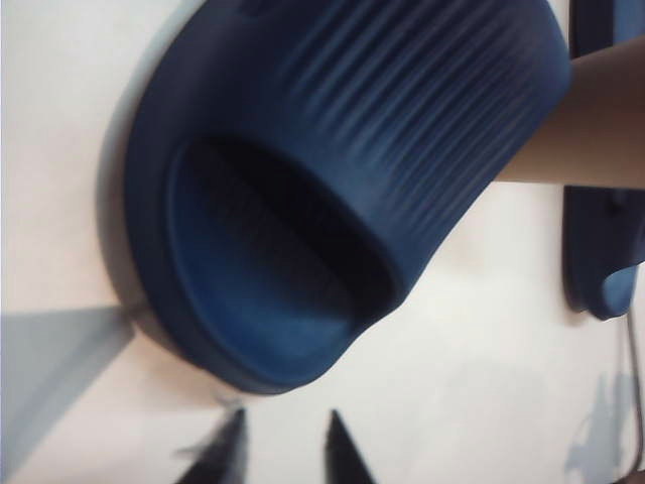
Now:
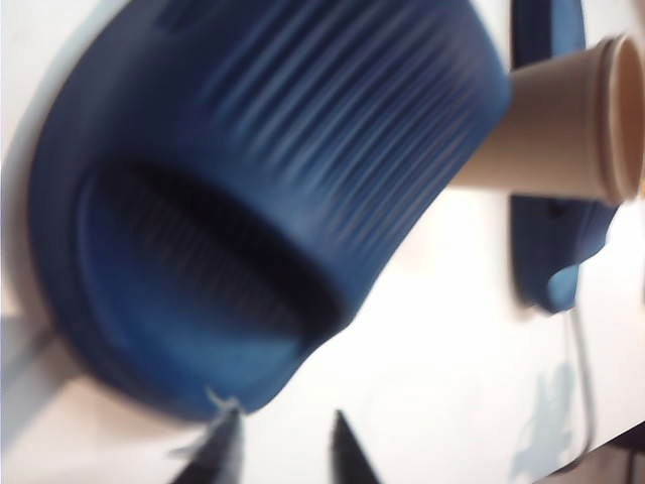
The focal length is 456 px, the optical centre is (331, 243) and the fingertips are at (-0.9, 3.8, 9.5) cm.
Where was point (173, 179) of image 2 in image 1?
[250, 155]
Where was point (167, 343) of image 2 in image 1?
[234, 310]
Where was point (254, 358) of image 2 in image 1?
[308, 332]
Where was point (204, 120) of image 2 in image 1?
[281, 97]
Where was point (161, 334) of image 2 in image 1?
[229, 301]
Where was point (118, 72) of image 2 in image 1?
[204, 57]
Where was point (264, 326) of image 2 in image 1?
[319, 302]
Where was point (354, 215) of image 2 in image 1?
[412, 191]
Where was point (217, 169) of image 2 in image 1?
[290, 144]
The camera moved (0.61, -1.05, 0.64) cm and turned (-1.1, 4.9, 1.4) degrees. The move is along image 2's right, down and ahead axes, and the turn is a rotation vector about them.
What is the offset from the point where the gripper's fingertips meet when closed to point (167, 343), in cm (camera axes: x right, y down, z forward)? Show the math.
Same point in image 1: (234, 310)
Lens distortion: small
Corrected for the turn = (234, 310) rotated by (1.1, -4.9, -1.4) degrees = (194, 305)
Shift in y = 305 - 343 = -38 px
Pixels from centre = 305 - 243 = 62 px
Depth = (focal length · move down - pixels from centre · move ahead) / shift = (456 · (-1.05) - 62 · 0.64) / (-38) = (-478.8 - 39.68) / (-38) = -518.48 / (-38) = 13.6 cm
Right of the camera = (x - centre x) · depth / focal length = (167 - 331) · 13.6 / 456 = -4.9 cm
Down from the camera = (y - centre y) · depth / focal length = (343 - 243) · 13.6 / 456 = 3.0 cm
Offset = (right, down, depth) - fingertips = (-4.9, 3.0, 13.6) - (-0.9, 3.8, 9.5) = (-4.0, -0.8, 4.1) cm
Would the fingertips close on that exact spot? no
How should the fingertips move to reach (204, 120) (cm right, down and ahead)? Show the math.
Same point in image 1: (281, 97)
Lens distortion: small
Corrected for the turn = (281, 97) rotated by (1.1, -4.9, -1.4) degrees = (237, 87)
Shift in x = 237 - 204 = 33 px
Pixels from centre = 237 - 331 = -94 px
Depth = (focal length · move right - pixels from centre · move ahead) / shift = (456 · 0.61 - (-94) · 0.64) / 33 = (278.16 - (-60.16)) / 33 = 338.32 / 33 = 10.3 cm
Right of the camera = (x - centre x) · depth / focal length = (204 - 331) · 10.3 / 456 = -2.9 cm
Down from the camera = (y - centre y) · depth / focal length = (120 - 243) · 10.3 / 456 = -2.8 cm
Offset = (right, down, depth) - fingertips = (-2.9, -2.8, 10.3) - (-0.9, 3.8, 9.5) = (-2.0, -6.6, 0.8) cm
Would the fingertips close on that exact spot? no
